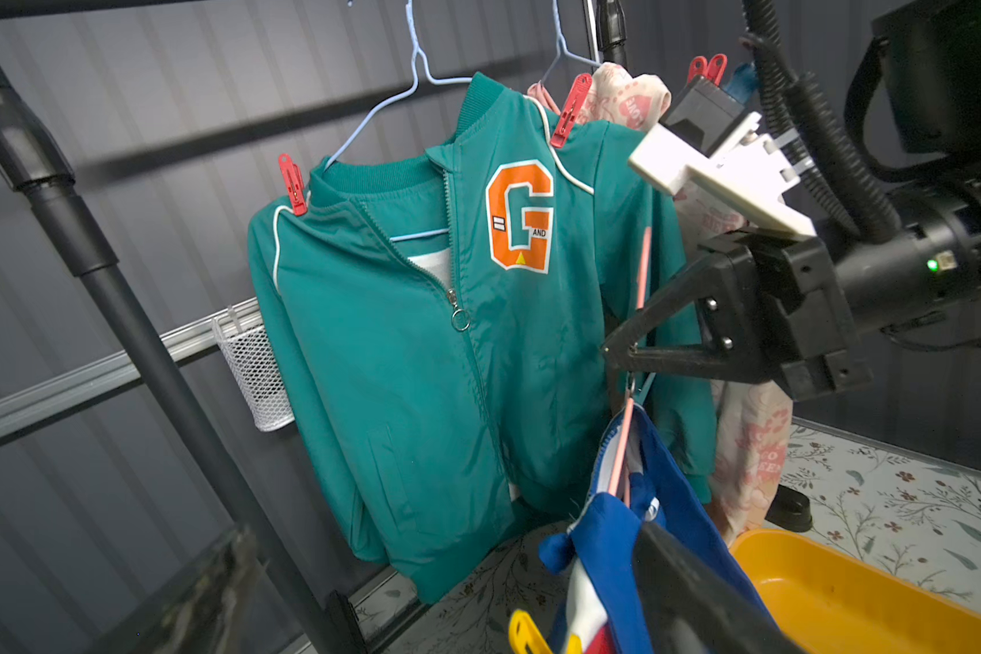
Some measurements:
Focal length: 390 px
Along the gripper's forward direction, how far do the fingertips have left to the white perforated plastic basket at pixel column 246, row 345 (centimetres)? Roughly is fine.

28 centimeters

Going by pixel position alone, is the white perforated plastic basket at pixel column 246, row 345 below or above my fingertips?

above

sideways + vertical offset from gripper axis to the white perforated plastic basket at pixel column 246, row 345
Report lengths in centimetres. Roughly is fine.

left: 20 centimeters, down: 11 centimeters

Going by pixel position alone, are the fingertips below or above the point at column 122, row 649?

above

